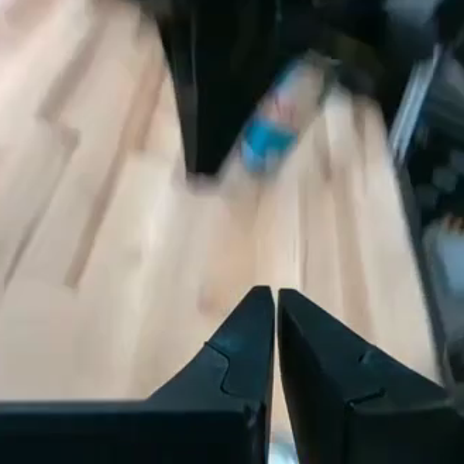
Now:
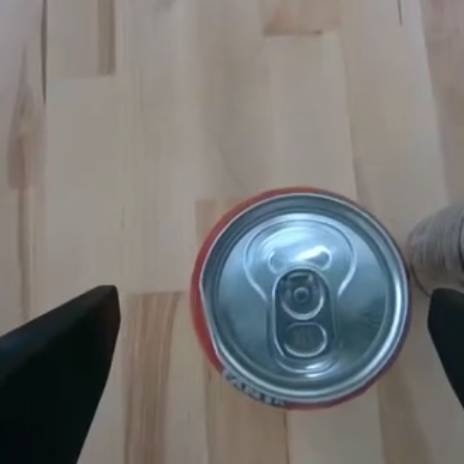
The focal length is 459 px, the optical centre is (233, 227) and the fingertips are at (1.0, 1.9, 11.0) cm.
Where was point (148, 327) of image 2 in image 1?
out of view
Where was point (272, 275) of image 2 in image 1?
out of view
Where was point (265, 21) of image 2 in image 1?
[201, 301]
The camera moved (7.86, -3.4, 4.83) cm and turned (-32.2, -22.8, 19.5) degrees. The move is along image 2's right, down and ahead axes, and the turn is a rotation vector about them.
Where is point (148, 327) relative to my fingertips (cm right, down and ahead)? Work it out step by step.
In image 1: out of view, so can't triangulate
Depth by eye ≈ 24.4 cm
Right of the camera = (x - centre x) · depth / focal length = (148 - 233) · 24.4 / 459 = -4.5 cm
Down from the camera = (y - centre y) · depth / focal length = (327 - 227) · 24.4 / 459 = 5.3 cm
From the fingertips = (right, down, depth) - fingertips = (-4.5, 5.3, 24.4) - (1.0, 1.9, 11.0) = (-5.5, 3.4, 13.4) cm
Would the fingertips close on that exact spot? no
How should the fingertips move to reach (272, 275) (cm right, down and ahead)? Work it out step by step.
In image 1: out of view, so can't triangulate
Depth by eye ≈ 11.9 cm
Right of the camera = (x - centre x) · depth / focal length = (272 - 233) · 11.9 / 459 = 1.0 cm
Down from the camera = (y - centre y) · depth / focal length = (275 - 227) · 11.9 / 459 = 1.2 cm
From the fingertips = (right, down, depth) - fingertips = (1.0, 1.2, 11.9) - (1.0, 1.9, 11.0) = (0.0, -0.7, 0.9) cm
Would the fingertips close on that exact spot? maybe
